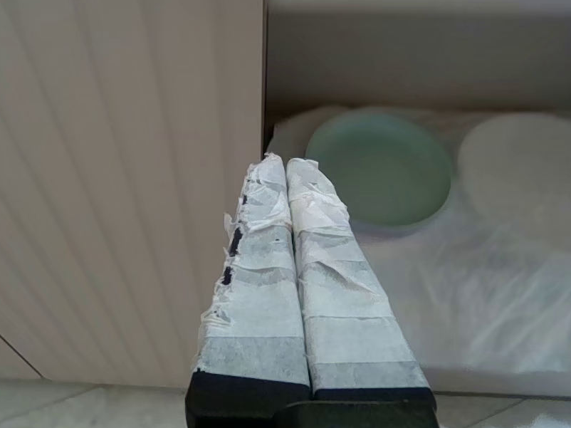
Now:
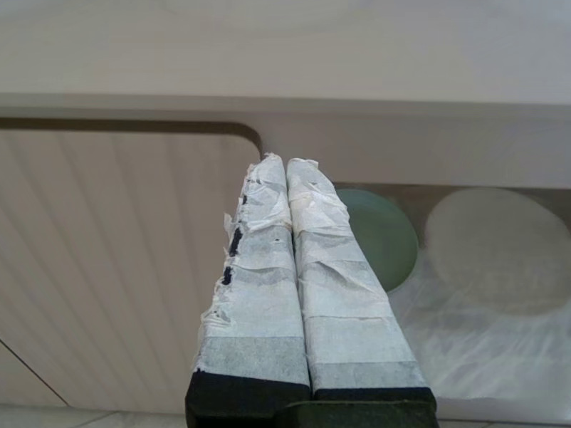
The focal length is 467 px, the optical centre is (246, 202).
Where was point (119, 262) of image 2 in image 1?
[78, 152]
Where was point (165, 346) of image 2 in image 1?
[146, 289]
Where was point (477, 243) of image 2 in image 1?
[521, 174]
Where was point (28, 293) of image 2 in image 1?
out of view
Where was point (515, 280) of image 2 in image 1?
[570, 213]
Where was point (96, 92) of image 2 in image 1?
out of view
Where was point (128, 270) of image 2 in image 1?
[90, 165]
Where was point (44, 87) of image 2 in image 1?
out of view
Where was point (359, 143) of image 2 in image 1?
out of view
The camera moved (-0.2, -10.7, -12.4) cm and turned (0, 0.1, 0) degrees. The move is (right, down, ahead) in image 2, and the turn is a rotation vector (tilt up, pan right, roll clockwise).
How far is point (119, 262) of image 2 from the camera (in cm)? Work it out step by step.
Match in image 1: (78, 152)
Lens distortion: small
Corrected for the turn = (78, 152) rotated by (0, -0.1, 0) degrees = (77, 152)
Disparity in y = 152 - 262 = -110 px
Pixels from centre = 152 - 202 = -50 px
Depth = (focal length × move down - pixels from centre × move ahead) / disparity = (467 × (-10.7) - (-50) × (-12.4)) / (-110) = (-4996.9 - 620) / (-110) = -5616.9 / (-110) = 51.1 cm
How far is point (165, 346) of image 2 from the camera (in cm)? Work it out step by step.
Match in image 1: (146, 289)
Lens distortion: small
Corrected for the turn = (146, 289) rotated by (0, -0.1, 0) degrees = (145, 289)
Disparity in y = 289 - 346 = -57 px
Pixels from centre = 289 - 202 = 87 px
Depth = (focal length × move down - pixels from centre × move ahead) / disparity = (467 × (-10.7) - 87 × (-12.4)) / (-57) = (-4996.9 - (-1078.8)) / (-57) = -3918.1 / (-57) = 68.7 cm
